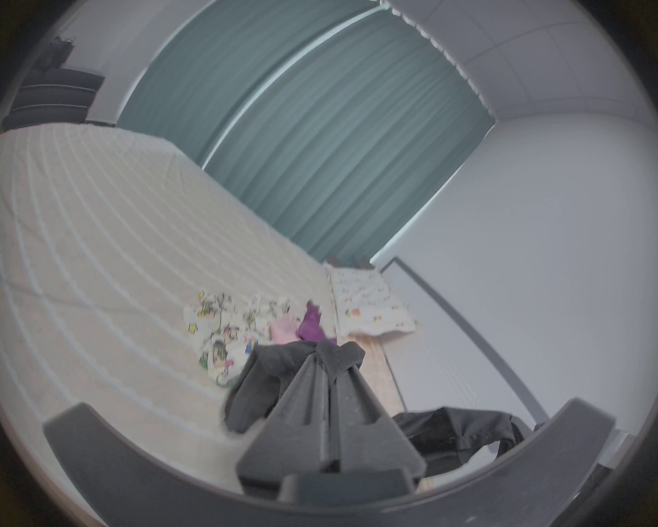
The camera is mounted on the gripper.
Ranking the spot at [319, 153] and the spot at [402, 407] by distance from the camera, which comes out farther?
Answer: The spot at [319, 153]
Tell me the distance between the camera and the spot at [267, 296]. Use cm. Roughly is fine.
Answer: 62 cm
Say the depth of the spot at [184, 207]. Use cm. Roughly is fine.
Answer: 60 cm
